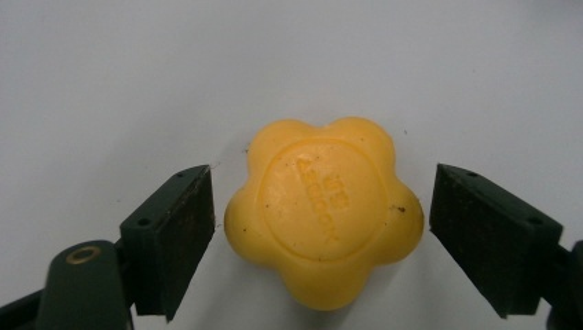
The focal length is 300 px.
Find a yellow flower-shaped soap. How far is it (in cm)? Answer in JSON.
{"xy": [323, 212], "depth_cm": 9.1}
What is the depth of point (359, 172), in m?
0.094
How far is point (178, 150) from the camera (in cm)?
13.7
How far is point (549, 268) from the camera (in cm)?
6.2
